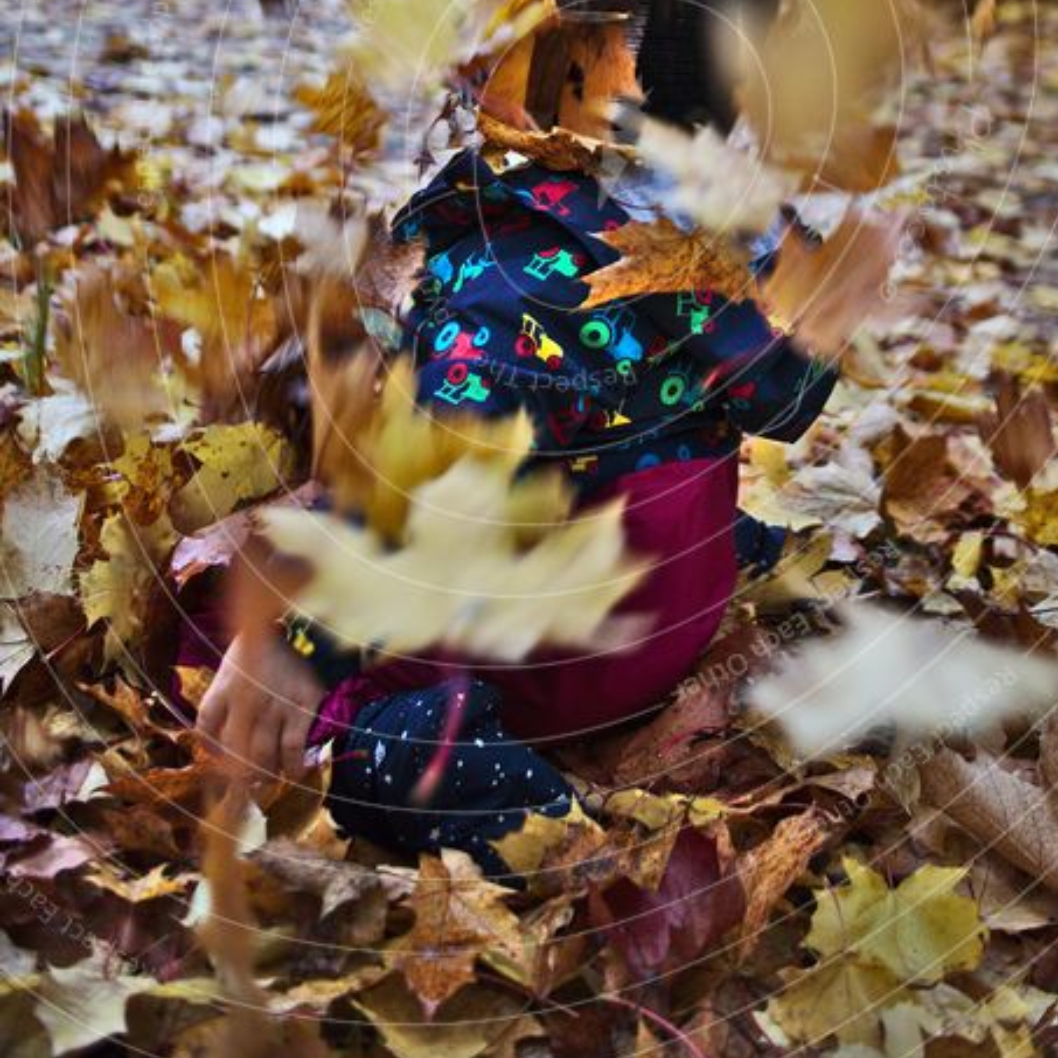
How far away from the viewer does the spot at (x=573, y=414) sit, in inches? About 56.2 in from the camera.
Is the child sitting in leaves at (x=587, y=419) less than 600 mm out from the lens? No
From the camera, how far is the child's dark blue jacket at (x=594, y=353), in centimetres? Roughly 142.1 cm.
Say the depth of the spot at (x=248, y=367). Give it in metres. Roughly 1.714 m from the viewpoint.
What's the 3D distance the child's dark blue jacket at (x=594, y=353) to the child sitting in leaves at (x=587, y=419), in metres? They're about 0.039 m apart.
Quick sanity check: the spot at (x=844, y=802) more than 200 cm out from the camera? No
